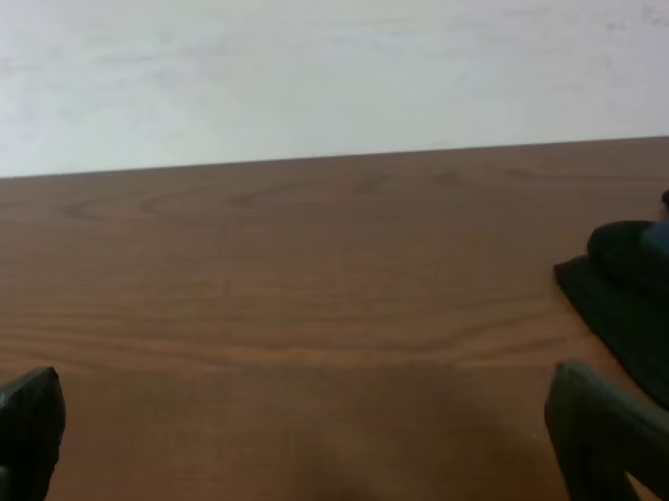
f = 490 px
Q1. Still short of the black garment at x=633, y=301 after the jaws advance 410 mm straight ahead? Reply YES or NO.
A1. NO

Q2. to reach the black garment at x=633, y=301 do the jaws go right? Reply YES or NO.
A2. YES

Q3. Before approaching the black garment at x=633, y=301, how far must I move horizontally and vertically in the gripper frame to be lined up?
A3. right: 221 mm, down: 110 mm

